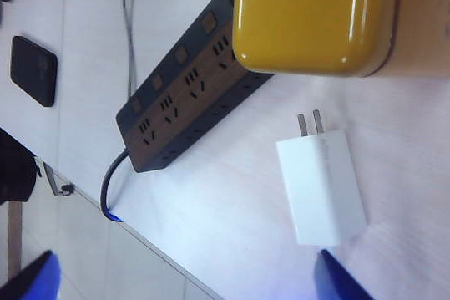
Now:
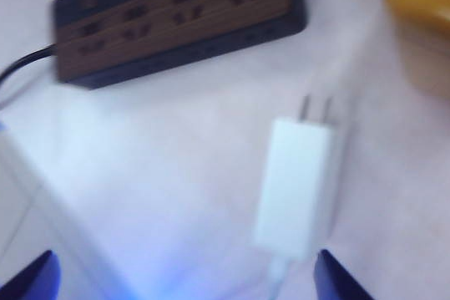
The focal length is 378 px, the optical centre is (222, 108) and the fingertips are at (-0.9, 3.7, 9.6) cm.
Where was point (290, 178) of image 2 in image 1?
[301, 184]
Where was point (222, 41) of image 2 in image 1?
[228, 98]
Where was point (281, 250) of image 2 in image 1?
[321, 244]
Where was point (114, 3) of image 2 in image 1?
[152, 101]
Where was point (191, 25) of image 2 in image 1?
[203, 96]
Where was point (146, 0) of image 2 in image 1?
[169, 90]
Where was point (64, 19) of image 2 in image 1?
[127, 126]
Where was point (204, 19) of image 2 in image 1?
[209, 88]
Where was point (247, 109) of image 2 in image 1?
[269, 140]
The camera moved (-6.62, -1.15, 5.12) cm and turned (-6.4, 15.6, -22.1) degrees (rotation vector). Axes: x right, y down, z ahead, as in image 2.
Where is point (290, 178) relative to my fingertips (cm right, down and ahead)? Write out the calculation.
Same point in image 1: (301, 184)
Lens distortion: small
Without the rotation = (301, 184) rotated by (6.4, -15.6, 22.1) degrees = (173, 145)
Parallax in x = 173 - 290 = -117 px
Pixels from centre = 173 - 222 = -49 px
Depth = (focal length × move right - pixels from centre × move ahead) / parallax = (378 × (-6.62) - (-49) × 5.12) / (-117) = (-2502.36 - (-250.88)) / (-117) = -2251.48 / (-117) = 19.2 cm
Right of the camera = (x - centre x) × depth / focal length = (290 - 222) × 19.2 / 378 = 3.5 cm
Down from the camera = (y - centre y) × depth / focal length = (178 - 108) × 19.2 / 378 = 3.6 cm
From the fingertips = (right, down, depth) - fingertips = (3.5, 3.6, 19.2) - (-0.9, 3.7, 9.6) = (4.4, -0.1, 9.6) cm
Is that point where the fingertips would close? no
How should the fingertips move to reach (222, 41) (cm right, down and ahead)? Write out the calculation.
Same point in image 1: (228, 98)
Lens distortion: small
Without the rotation = (228, 98) rotated by (6.4, -15.6, 22.1) degrees = (137, 38)
Parallax in x = 137 - 222 = -85 px
Pixels from centre = 137 - 222 = -85 px
Depth = (focal length × move right - pixels from centre × move ahead) / parallax = (378 × (-6.62) - (-85) × 5.12) / (-85) = (-2502.36 - (-435.2)) / (-85) = -2067.16 / (-85) = 24.3 cm
Right of the camera = (x - centre x) × depth / focal length = (222 - 222) × 24.3 / 378 = 0.0 cm
Down from the camera = (y - centre y) × depth / focal length = (41 - 108) × 24.3 / 378 = -4.3 cm
From the fingertips = (right, down, depth) - fingertips = (0.0, -4.3, 24.3) - (-0.9, 3.7, 9.6) = (0.9, -8.0, 14.7) cm
Is that point where the fingertips would close? no
